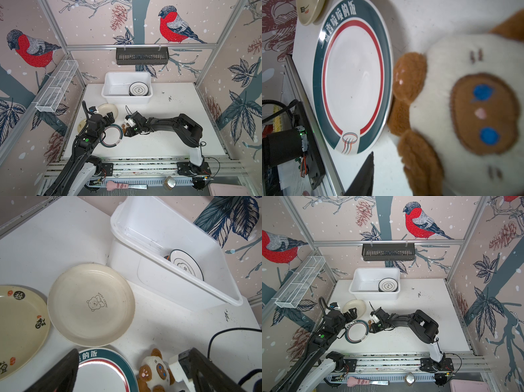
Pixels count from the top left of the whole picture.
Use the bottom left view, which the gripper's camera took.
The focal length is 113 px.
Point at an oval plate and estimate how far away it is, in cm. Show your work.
Position in the image: (8, 330)
Opposite edges: (12, 285), (12, 374)
Size in pixels = 374 - 285 = 89 px
Real size ≈ 14.5 cm
Distance = focal length × real size / size in pixels = 113 × 14.5 / 89 = 18.4 cm
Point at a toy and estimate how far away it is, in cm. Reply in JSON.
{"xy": [156, 372], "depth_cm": 24.3}
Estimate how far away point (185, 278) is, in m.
0.287
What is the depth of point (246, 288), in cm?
69.3
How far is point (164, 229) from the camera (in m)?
0.483
